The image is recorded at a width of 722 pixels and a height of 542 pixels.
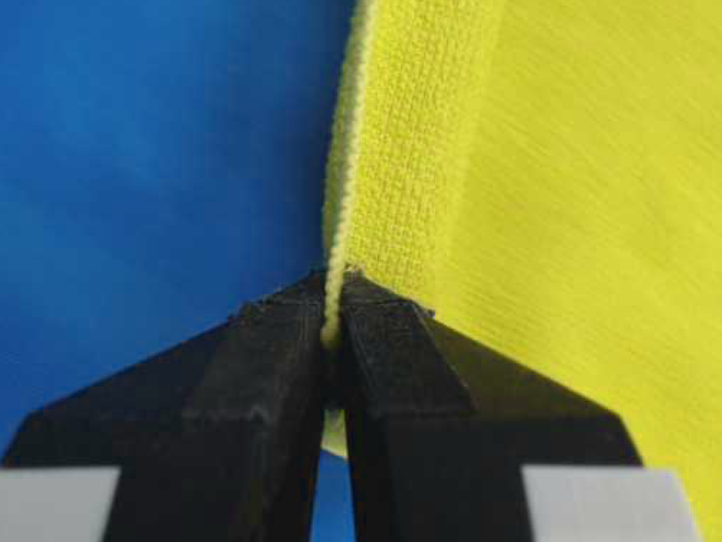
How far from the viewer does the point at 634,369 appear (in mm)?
111

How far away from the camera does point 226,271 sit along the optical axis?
0.594ft

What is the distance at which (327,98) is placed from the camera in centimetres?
18.2

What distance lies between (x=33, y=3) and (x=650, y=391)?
135mm

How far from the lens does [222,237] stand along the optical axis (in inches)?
7.11

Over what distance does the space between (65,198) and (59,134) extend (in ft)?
0.040

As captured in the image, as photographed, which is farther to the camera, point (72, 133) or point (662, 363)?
point (72, 133)

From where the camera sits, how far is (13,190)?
174 mm

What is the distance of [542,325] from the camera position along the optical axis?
14.0 centimetres

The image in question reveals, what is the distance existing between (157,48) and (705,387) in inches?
4.76

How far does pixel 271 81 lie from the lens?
0.181 meters

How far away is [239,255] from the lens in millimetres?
181

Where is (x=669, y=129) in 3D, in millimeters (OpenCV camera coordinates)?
(63, -29, 190)

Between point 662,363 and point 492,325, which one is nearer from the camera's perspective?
point 662,363

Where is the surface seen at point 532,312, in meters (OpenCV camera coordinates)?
(0.027, 0.006, 0.146)

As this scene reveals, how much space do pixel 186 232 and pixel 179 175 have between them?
11 millimetres

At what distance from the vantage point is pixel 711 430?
0.093m

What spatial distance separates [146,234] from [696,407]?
4.47 inches

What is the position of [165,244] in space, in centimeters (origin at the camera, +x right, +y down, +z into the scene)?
(-3.9, -0.5, 17.9)

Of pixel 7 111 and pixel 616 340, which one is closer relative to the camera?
pixel 616 340
